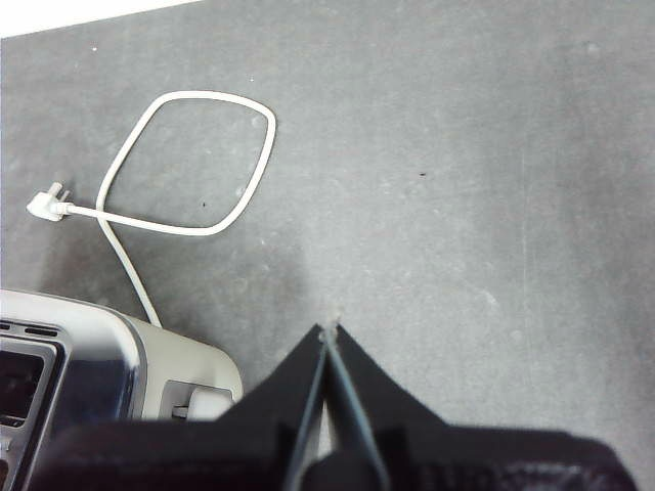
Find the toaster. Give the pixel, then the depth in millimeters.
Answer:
(93,353), 246 millimeters

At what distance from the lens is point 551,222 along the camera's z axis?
41.5 centimetres

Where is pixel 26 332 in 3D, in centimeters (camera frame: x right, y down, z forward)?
(-17.0, 4.9, 25.4)

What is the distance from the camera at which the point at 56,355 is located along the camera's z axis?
0.247 meters

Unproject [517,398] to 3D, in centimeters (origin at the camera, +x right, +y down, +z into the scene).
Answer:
(14.5, 12.4, 37.0)

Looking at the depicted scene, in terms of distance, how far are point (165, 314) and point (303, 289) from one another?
135 millimetres

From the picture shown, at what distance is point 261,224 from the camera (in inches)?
18.08

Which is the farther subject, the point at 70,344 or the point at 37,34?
the point at 37,34

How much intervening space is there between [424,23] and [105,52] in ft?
1.266

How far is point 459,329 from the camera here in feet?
1.297

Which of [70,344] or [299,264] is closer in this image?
[70,344]

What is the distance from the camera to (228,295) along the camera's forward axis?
0.438 meters

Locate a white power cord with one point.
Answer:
(271,136)

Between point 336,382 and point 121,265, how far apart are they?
422mm

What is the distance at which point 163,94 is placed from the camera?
535 mm

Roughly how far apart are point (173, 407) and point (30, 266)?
0.320m

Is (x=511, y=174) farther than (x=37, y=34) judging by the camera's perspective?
No

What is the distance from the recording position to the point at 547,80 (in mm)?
464

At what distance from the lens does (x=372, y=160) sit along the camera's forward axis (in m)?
0.465
